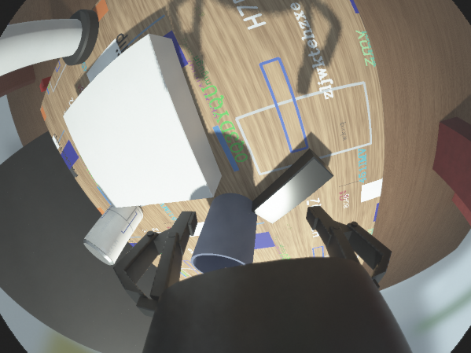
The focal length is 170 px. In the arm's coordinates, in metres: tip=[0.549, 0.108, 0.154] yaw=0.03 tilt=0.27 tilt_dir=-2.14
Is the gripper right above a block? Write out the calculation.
Block: at (292, 187)
Spot straight below the gripper: (258, 158)
Error right in the picture: about 0.039 m
Error up in the picture: about -0.023 m
Picture right, in the arm's axes = (cos(yaw), sin(yaw)) = (cos(0.03), sin(0.03)) = (1.000, 0.030)
Picture up, in the arm's axes = (-sin(yaw), cos(yaw)) = (-0.030, 1.000)
Move = error right * picture right + error up * picture up = 0.039 * (1.000, 0.030) + (-0.023) * (-0.030, 1.000) = (0.040, -0.022) m
Target = tip + move = (0.549, 0.108) + (0.040, -0.022) = (0.589, 0.086) m
Distance to move = sqrt(0.040^2 + (-0.022)^2) = 0.046 m
Lined up (within 0.02 m)? 0.046 >= 0.02, so no
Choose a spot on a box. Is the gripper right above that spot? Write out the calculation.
Box: at (143, 130)
Spot straight below the gripper: (258, 158)
Error right in the picture: about -0.111 m
Error up in the picture: about 0.051 m
Picture right, in the arm's axes = (cos(yaw), sin(yaw)) = (cos(0.03), sin(0.03)) = (1.000, 0.030)
Picture up, in the arm's axes = (-sin(yaw), cos(yaw)) = (-0.030, 1.000)
Move = error right * picture right + error up * picture up = -0.111 * (1.000, 0.030) + 0.051 * (-0.030, 1.000) = (-0.113, 0.048) m
Target = tip + move = (0.549, 0.108) + (-0.113, 0.048) = (0.436, 0.156) m
Distance to move = sqrt((-0.113)^2 + 0.048^2) = 0.123 m
Lined up (within 0.02 m)? 0.123 >= 0.02, so no
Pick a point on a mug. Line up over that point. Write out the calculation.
Mug: at (226, 234)
Spot straight below the gripper: (258, 158)
Error right in the picture: about -0.029 m
Error up in the picture: about -0.055 m
Picture right, in the arm's axes = (cos(yaw), sin(yaw)) = (cos(0.03), sin(0.03)) = (1.000, 0.030)
Picture up, in the arm's axes = (-sin(yaw), cos(yaw)) = (-0.030, 1.000)
Move = error right * picture right + error up * picture up = -0.029 * (1.000, 0.030) + (-0.055) * (-0.030, 1.000) = (-0.027, -0.056) m
Target = tip + move = (0.549, 0.108) + (-0.027, -0.056) = (0.522, 0.052) m
Distance to move = sqrt((-0.027)^2 + (-0.056)^2) = 0.062 m
Lined up before the move (within 0.02 m)? 0.062 >= 0.02, so no
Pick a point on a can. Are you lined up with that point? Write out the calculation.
Can: at (112, 232)
Spot straight below the gripper: (258, 158)
Error right in the picture: about -0.218 m
Error up in the picture: about -0.095 m
Picture right, in the arm's axes = (cos(yaw), sin(yaw)) = (cos(0.03), sin(0.03)) = (1.000, 0.030)
Picture up, in the arm's axes = (-sin(yaw), cos(yaw)) = (-0.030, 1.000)
Move = error right * picture right + error up * picture up = -0.218 * (1.000, 0.030) + (-0.095) * (-0.030, 1.000) = (-0.215, -0.102) m
Target = tip + move = (0.549, 0.108) + (-0.215, -0.102) = (0.334, 0.006) m
Distance to move = sqrt((-0.215)^2 + (-0.102)^2) = 0.238 m
Lined up (within 0.02 m)? 0.238 >= 0.02, so no
